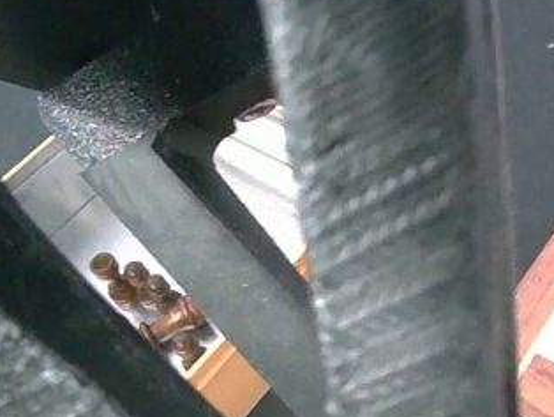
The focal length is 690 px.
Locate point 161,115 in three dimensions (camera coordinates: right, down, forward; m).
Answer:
(-0.015, -0.012, 0.095)

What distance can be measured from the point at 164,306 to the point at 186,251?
0.281 meters

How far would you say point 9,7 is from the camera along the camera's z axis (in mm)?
86

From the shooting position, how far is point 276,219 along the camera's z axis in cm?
39.9

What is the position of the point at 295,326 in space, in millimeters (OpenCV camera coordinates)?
(2, 15, 86)

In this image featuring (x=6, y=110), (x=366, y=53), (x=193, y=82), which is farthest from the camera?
(x=6, y=110)

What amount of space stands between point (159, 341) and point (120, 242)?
8.4 centimetres

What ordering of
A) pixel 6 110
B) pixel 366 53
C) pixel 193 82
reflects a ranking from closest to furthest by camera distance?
pixel 366 53, pixel 193 82, pixel 6 110

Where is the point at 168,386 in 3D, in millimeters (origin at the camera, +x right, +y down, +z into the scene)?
(-7, 12, 47)

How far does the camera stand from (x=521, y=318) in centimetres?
29.3

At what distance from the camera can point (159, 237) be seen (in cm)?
9.3

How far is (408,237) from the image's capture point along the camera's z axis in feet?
0.118

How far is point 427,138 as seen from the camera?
35mm

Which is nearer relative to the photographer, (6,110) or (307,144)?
(307,144)

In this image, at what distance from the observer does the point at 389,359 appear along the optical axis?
0.037 m

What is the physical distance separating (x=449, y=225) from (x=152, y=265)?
37.6cm

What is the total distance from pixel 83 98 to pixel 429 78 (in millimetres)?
74

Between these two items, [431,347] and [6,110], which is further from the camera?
[6,110]

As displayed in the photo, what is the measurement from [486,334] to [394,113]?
13 mm

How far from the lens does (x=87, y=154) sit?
0.321 ft

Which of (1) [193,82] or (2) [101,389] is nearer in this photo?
(2) [101,389]

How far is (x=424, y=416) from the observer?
0.123 feet
